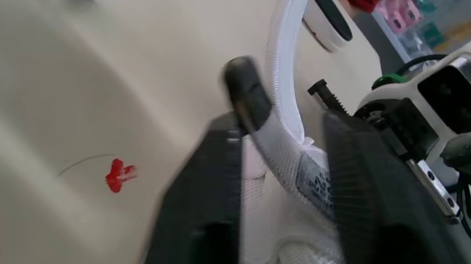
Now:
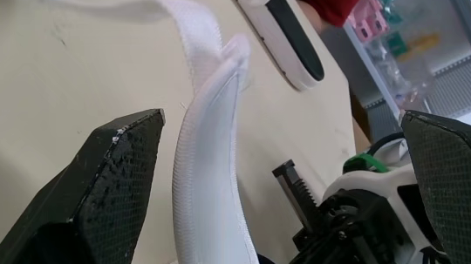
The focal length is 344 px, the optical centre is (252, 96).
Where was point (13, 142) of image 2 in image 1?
[110, 22]
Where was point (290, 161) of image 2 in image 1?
[323, 80]
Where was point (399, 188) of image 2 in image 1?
[419, 85]
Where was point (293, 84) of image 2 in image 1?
[324, 44]
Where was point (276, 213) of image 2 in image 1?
[312, 133]
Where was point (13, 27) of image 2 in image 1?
out of view
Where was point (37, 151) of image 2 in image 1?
[125, 32]
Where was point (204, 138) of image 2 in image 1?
moved
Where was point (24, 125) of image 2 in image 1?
[116, 15]
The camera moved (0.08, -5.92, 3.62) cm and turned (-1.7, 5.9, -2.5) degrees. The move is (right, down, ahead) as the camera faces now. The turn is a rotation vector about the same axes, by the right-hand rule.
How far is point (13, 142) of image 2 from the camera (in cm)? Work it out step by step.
In image 1: (110, 22)
Lens distortion: small
Without the rotation = (110, 22) rotated by (1.7, -5.9, 2.5) degrees = (69, 0)
Shift in y = 0 - 142 = -142 px
Pixels from centre = 0 - 96 = -96 px
Depth = (focal length · move down - pixels from centre · move ahead) / shift = (344 · (-5.92) - (-96) · 3.62) / (-142) = (-2036.48 - (-347.52)) / (-142) = -1688.96 / (-142) = 11.9 cm
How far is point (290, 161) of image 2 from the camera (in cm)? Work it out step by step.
In image 1: (323, 80)
Lens distortion: small
Without the rotation = (323, 80) rotated by (1.7, -5.9, 2.5) degrees = (288, 72)
Shift in y = 72 - 161 = -89 px
Pixels from centre = 72 - 96 = -24 px
Depth = (focal length · move down - pixels from centre · move ahead) / shift = (344 · (-5.92) - (-24) · 3.62) / (-89) = (-2036.48 - (-86.88)) / (-89) = -1949.6 / (-89) = 21.9 cm
